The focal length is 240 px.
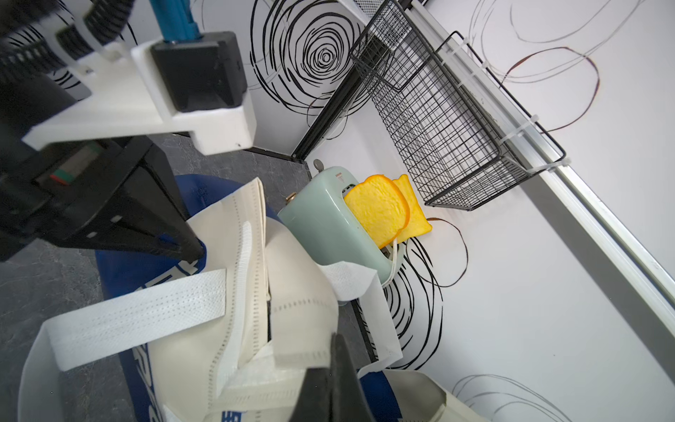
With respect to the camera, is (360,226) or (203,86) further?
(360,226)

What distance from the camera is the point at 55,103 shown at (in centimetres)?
10.7

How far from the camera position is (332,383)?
0.224 ft

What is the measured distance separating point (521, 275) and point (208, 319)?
1.397ft

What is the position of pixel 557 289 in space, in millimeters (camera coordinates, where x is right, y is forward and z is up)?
(306, 342, -102)

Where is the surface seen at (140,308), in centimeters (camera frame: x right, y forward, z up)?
(-11.5, 13.4, -5.3)

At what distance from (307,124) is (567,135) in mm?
535

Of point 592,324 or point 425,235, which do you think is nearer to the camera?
point 592,324

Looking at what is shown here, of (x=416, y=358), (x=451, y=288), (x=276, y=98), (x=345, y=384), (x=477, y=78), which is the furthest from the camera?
(x=276, y=98)

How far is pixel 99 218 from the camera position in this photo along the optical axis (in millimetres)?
127

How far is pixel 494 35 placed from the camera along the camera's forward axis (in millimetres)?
412

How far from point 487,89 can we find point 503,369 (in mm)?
406

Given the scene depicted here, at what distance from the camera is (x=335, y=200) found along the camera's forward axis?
408mm

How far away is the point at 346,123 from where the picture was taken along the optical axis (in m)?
0.644

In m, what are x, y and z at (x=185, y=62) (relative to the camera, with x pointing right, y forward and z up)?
(-0.062, 0.095, 0.056)

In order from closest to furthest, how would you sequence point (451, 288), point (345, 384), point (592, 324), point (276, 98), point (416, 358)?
1. point (345, 384)
2. point (592, 324)
3. point (451, 288)
4. point (416, 358)
5. point (276, 98)

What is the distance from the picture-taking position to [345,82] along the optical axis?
23.34 inches

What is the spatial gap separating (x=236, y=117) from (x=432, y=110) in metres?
0.409

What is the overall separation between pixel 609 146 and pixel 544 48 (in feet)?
0.527

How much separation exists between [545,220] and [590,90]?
0.168 meters

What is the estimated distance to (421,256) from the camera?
1.585 ft

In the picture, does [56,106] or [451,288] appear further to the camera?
[451,288]

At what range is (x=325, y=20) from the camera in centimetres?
47.1
